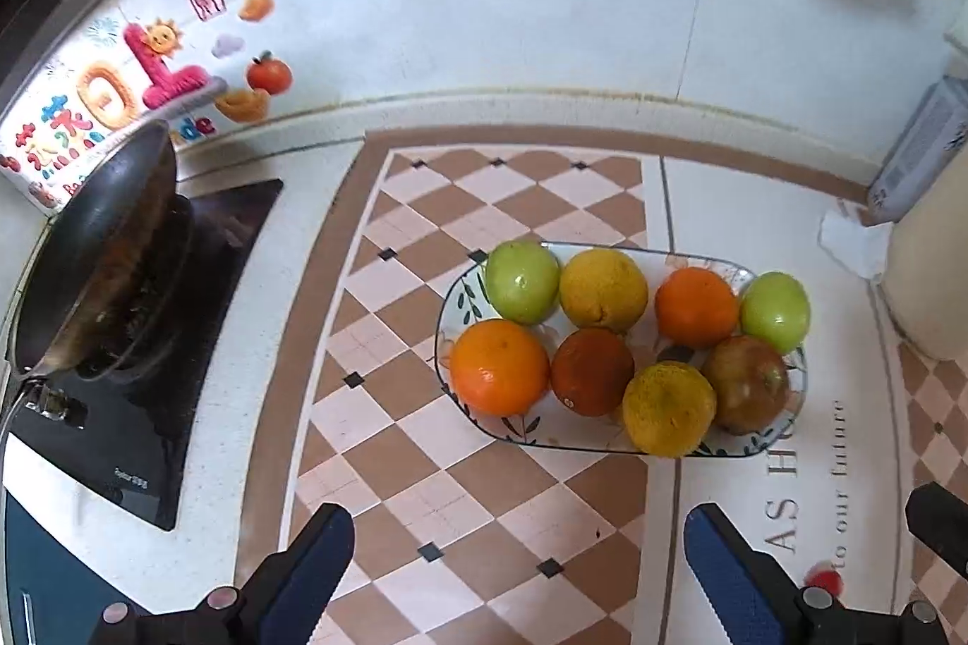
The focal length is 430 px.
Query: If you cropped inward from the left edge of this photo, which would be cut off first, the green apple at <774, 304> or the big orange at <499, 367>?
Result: the big orange
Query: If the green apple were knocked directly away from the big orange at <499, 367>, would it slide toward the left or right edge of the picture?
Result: right
